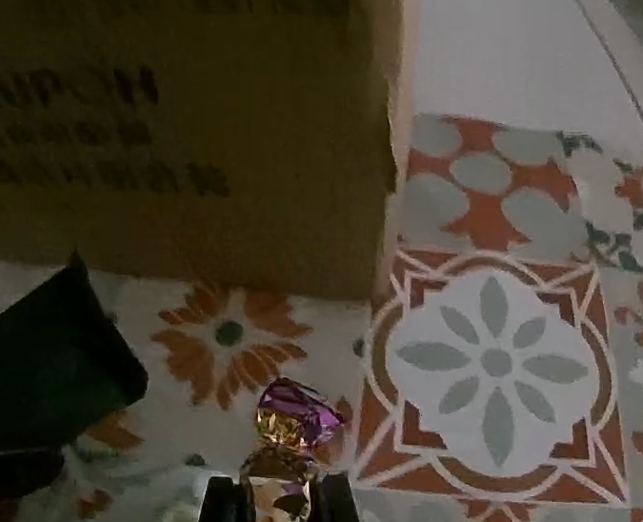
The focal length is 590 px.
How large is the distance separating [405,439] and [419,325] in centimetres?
4.3

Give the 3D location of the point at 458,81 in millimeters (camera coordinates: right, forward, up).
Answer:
(76, 308, 100)

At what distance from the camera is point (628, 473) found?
161mm

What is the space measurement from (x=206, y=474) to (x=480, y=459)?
0.083 meters

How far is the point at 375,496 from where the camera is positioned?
159 millimetres

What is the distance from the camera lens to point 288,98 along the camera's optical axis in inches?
5.50

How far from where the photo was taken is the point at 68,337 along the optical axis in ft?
0.433

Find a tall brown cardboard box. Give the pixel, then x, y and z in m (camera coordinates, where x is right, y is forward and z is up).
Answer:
(153, 98), at (-0.043, 0.146, 0.043)

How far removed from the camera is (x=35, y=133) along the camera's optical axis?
0.160 metres

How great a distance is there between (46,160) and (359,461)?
0.134 metres

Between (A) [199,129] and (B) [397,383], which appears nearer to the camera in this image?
(A) [199,129]

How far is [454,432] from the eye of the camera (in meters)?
0.173

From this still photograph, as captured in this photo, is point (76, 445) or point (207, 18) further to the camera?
point (76, 445)

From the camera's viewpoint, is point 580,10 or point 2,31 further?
point 580,10

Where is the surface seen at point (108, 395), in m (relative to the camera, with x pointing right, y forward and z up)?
(-0.051, 0.131, -0.032)

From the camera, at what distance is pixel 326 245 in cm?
18.1

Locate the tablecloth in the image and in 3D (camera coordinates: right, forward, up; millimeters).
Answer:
[496, 366], at (59, 188, -34)

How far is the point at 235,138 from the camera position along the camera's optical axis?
0.153 m

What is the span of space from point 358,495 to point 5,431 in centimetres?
9.8
